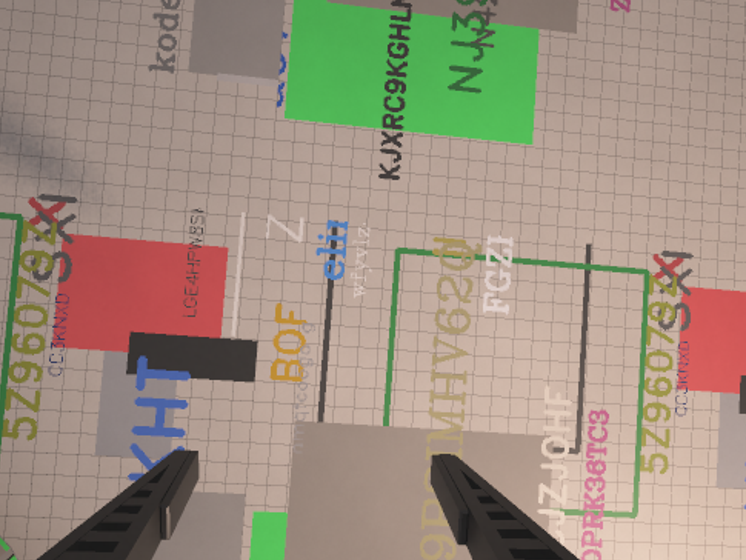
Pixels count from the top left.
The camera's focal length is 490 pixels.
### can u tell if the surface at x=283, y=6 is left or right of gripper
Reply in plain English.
To bring the tool in line with the surface at x=283, y=6, nudge it left.

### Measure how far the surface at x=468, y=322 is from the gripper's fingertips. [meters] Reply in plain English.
Distance from the claw tips to the surface at x=468, y=322 is estimated at 0.121 m.

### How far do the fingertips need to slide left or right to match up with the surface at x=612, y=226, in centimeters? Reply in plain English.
I need to move sideways to line up with the surface at x=612, y=226, and the move is 13.9 cm to the right.

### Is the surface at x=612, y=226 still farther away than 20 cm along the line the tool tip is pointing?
No

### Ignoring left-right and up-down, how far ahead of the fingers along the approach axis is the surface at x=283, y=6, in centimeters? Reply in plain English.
Along the tool axis, the surface at x=283, y=6 sits beyond the tool tip by 11.5 cm.

